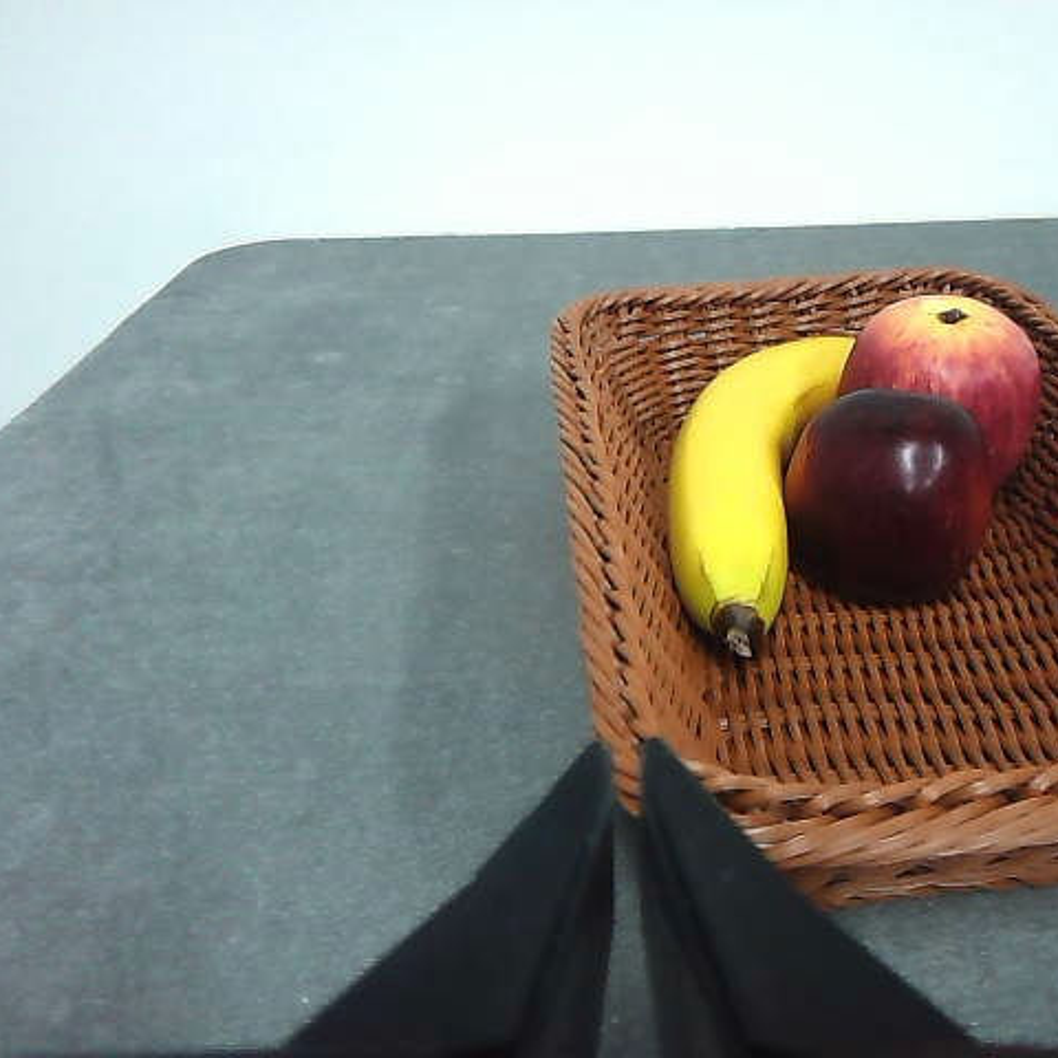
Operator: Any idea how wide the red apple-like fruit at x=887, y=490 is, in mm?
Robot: approx. 63 millimeters
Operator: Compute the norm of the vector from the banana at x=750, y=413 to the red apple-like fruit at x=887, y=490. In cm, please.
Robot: approx. 7.3 centimeters
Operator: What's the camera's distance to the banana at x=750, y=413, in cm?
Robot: approx. 35.7 centimeters
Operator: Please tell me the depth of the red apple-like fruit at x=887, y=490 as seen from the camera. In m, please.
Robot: approx. 0.299 meters
